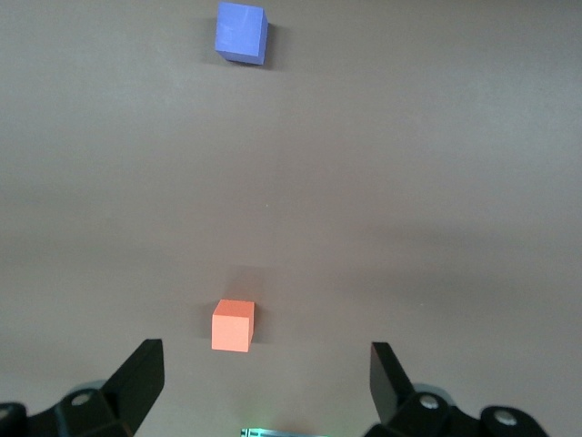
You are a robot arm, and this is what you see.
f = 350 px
**Sweeping upward from the bottom border of the picture, would the blue block at (241, 23) be reached before the orange block at (233, 318)?**
No.

**Rotating the picture 90 degrees counterclockwise, which would sit farther left, the orange block at (233, 318) or the blue block at (241, 23)?**
The blue block.

